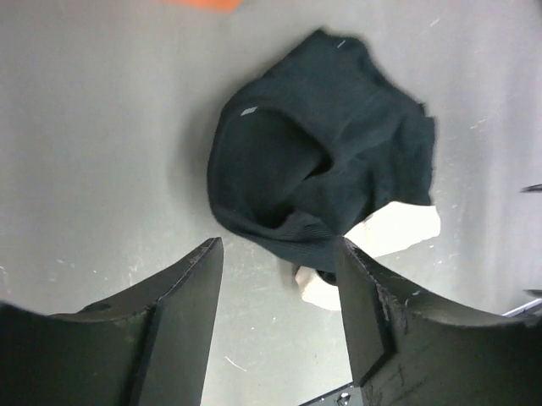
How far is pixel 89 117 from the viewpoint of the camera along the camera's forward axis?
20.6 centimetres

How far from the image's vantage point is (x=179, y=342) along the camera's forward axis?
8.8cm

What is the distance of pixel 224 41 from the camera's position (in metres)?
0.237

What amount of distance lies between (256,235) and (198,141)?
8.0 centimetres

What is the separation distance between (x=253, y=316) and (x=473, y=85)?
34.8cm

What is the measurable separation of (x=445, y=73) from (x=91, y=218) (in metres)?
0.362

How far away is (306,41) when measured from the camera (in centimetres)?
25.8

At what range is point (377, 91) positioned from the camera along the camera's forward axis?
29.2cm

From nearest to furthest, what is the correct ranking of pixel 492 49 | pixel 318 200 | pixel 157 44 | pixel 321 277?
pixel 157 44 → pixel 321 277 → pixel 318 200 → pixel 492 49

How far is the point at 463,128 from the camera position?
0.376 meters

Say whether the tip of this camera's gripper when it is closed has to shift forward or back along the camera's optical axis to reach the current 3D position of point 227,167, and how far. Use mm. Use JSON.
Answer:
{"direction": "forward", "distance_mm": 88}

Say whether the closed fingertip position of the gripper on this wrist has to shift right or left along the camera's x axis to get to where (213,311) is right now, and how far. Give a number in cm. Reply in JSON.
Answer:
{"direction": "left", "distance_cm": 2.5}

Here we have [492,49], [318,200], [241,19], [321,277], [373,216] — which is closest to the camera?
[241,19]

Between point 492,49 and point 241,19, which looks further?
point 492,49

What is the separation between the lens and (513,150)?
42.9 centimetres

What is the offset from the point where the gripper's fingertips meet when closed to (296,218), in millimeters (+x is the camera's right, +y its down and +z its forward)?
(15, -8, 91)

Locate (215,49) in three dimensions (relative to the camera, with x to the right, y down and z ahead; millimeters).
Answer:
(-43, -110, 235)

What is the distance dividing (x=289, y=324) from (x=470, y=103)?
1.039ft

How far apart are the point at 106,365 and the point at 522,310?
626 millimetres

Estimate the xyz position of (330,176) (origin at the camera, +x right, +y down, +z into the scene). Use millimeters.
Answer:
(49, -24, 292)

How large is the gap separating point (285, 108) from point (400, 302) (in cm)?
18.8

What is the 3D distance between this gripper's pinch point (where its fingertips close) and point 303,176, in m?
0.119

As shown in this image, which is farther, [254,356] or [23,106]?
[254,356]

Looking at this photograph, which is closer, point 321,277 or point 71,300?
point 71,300

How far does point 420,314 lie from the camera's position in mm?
66

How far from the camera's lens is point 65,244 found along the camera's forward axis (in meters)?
0.211

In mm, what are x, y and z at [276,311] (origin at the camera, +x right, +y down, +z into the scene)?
(1, 97, 296)
